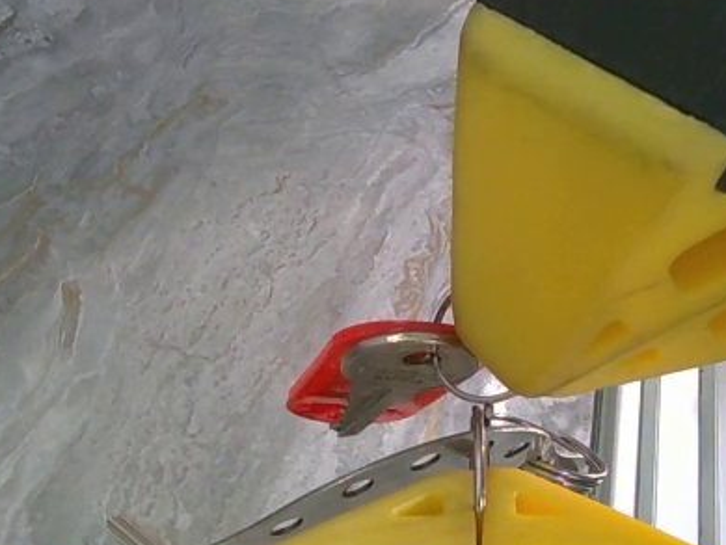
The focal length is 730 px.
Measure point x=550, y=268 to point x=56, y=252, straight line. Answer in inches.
About 9.1 inches
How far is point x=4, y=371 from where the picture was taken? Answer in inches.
About 9.7 inches
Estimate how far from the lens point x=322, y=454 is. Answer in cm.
About 25.8 centimetres
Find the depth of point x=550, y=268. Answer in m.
About 0.072 metres
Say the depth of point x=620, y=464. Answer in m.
About 0.283 metres
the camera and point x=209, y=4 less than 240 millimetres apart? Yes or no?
No
